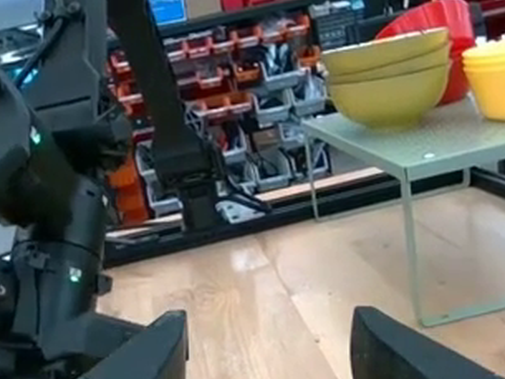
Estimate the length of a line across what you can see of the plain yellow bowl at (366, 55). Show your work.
Real span ≈ 10.5 cm
Edges: (324, 66), (447, 37)
Apparent span = √((447 - 324)² + (66 - 37)²) = 126 px
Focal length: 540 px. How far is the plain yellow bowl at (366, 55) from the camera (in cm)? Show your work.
Distance from the camera = focal length · real span / apparent span = 540 · 10.5 / 126 = 45.0 cm
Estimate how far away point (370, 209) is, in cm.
72.2
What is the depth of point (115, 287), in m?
0.663
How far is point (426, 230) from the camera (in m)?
0.615
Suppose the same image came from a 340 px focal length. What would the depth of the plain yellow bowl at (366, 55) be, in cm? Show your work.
Distance from the camera = focal length · real span / apparent span = 340 · 10.5 / 126 = 28.3 cm
